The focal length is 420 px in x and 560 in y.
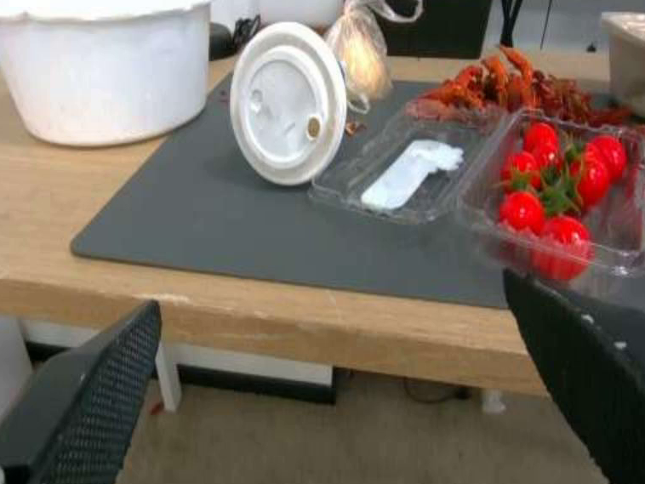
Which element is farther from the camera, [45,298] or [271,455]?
[271,455]

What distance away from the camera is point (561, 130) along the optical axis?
382 mm

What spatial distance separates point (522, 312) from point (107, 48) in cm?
35.4

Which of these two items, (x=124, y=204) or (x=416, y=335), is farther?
(x=124, y=204)

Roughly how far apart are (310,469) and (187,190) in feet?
2.833

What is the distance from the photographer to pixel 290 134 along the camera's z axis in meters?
0.310

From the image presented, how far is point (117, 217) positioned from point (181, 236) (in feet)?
0.186

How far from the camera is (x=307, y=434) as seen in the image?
1121 mm

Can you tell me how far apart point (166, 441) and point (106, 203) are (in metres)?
0.911

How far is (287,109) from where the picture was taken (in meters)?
0.306

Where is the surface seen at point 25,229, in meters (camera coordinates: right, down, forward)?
(-0.212, -0.007, 0.281)

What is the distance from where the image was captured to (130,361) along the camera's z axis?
0.095 metres

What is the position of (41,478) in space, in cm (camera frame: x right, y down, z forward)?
(-4.6, 2.9, 6.3)

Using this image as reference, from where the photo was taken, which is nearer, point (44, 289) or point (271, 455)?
point (44, 289)

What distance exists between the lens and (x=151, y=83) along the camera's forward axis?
0.376 meters

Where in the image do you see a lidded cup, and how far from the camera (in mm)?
(287, 105), 305 mm

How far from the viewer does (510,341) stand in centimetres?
21.7

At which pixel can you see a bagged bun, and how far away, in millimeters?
[358,47], 488 millimeters

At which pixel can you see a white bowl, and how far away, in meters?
(100, 54), 0.340 meters

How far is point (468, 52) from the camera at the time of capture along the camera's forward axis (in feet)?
2.308
